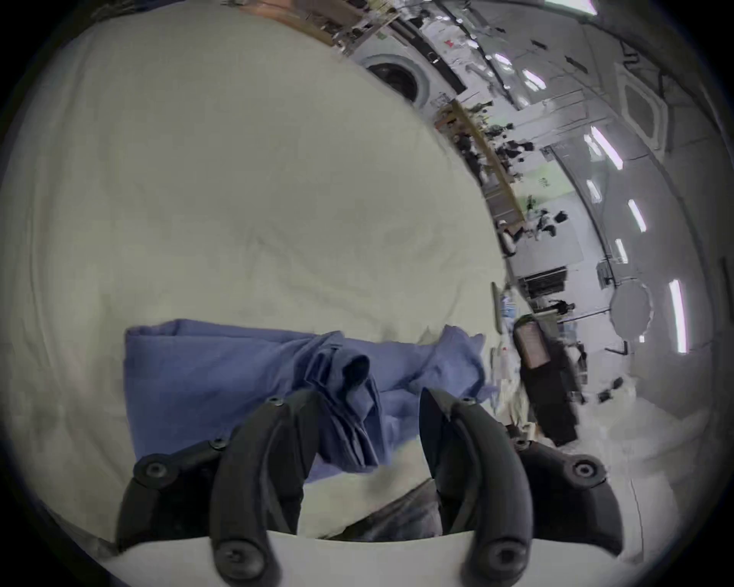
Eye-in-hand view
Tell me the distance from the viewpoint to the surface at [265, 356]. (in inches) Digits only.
5.8

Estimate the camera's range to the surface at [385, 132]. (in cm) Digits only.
38.4

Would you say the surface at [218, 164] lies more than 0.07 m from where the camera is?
Yes

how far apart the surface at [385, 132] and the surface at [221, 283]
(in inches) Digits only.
17.5

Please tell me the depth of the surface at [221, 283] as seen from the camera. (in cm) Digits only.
14.0

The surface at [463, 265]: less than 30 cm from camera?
No

